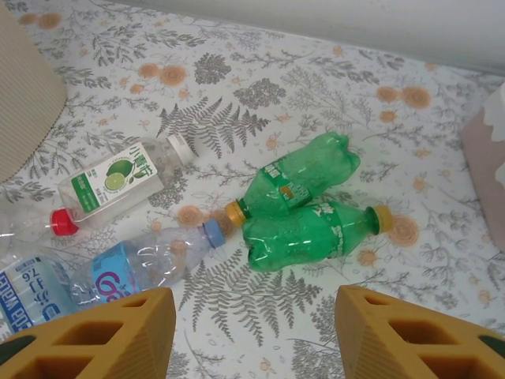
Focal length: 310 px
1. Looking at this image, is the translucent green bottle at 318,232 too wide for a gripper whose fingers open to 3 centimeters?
yes
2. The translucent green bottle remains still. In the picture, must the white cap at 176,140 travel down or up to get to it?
down
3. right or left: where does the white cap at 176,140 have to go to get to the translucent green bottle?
right
